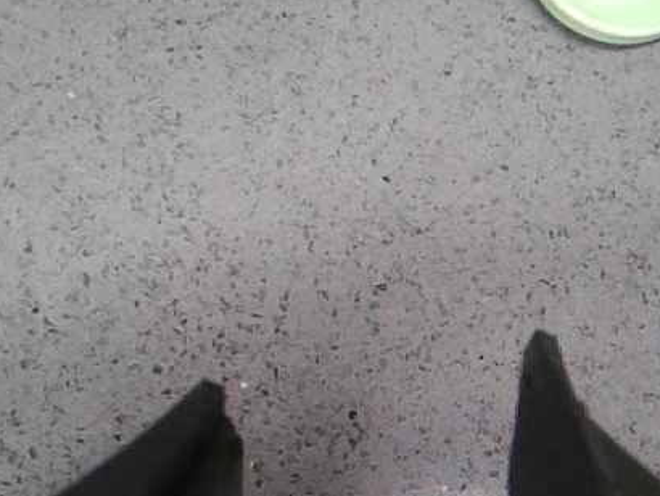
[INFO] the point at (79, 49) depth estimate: 275 mm.
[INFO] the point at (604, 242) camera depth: 261 mm.
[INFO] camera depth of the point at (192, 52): 276 mm.
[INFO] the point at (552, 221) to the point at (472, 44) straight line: 71 mm.
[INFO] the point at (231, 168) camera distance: 264 mm.
